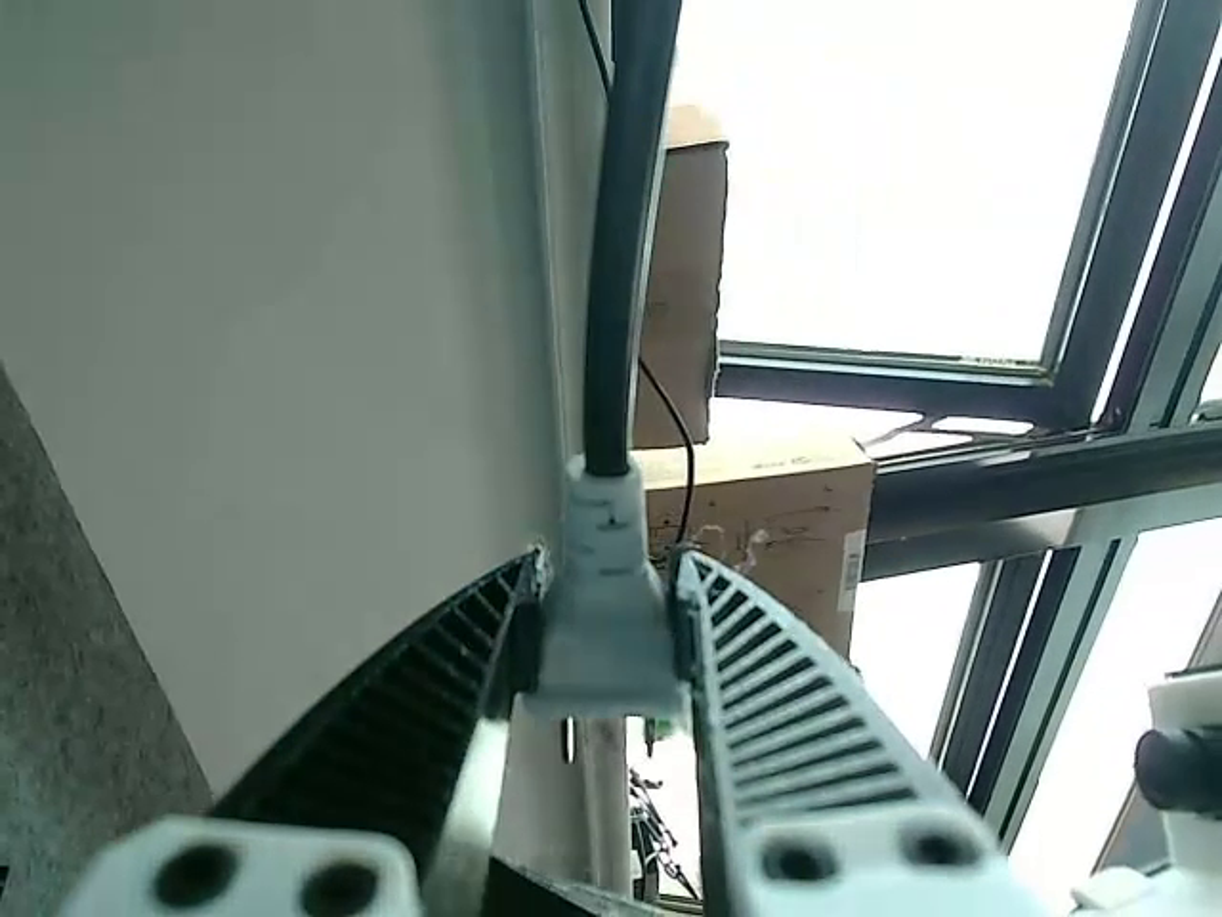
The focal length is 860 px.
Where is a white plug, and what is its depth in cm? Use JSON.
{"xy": [608, 644], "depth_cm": 13.0}
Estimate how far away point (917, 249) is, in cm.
107.6
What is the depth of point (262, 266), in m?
0.376
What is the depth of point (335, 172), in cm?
36.6
